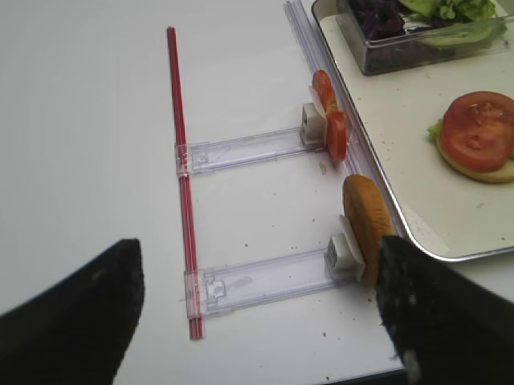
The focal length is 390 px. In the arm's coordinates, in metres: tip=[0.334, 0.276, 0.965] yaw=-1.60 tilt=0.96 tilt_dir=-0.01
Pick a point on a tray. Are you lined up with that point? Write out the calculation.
Tray: pixel (455, 216)
Spot straight below the gripper: (269, 363)
Offset right in the picture ≈ 0.161 m
Offset up in the picture ≈ 0.109 m
Picture right, in the arm's axes = (cos(yaw), sin(yaw)) = (cos(-1.60), sin(-1.60)) = (-0.029, -1.000)
Picture up, in the arm's axes = (-sin(yaw), cos(yaw)) = (1.000, -0.029)
Move = offset right × picture right + offset up × picture up = 0.161 × (-0.029, -1.000) + 0.109 × (1.000, -0.029) = (0.104, -0.164) m
Target = tip + move = (0.334, 0.276) + (0.104, -0.164) = (0.438, 0.112) m
Length of the move = √(0.104² + (-0.164)²) = 0.194 m
Lined up (within 0.02 m)? 0.194 ≥ 0.02, so no
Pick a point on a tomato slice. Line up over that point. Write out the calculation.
Tomato slice: pixel (477, 136)
Spot straight below the gripper: (269, 363)
Offset right in the picture ≈ 0.184 m
Offset up in the picture ≈ 0.167 m
Picture right, in the arm's axes = (cos(yaw), sin(yaw)) = (cos(-1.60), sin(-1.60)) = (-0.029, -1.000)
Picture up, in the arm's axes = (-sin(yaw), cos(yaw)) = (1.000, -0.029)
Move = offset right × picture right + offset up × picture up = 0.184 × (-0.029, -1.000) + 0.167 × (1.000, -0.029) = (0.162, -0.189) m
Target = tip + move = (0.334, 0.276) + (0.162, -0.189) = (0.496, 0.087) m
Length of the move = √(0.162² + (-0.189)²) = 0.249 m
Lined up before the move (within 0.02 m)? 0.249 ≥ 0.02, so no
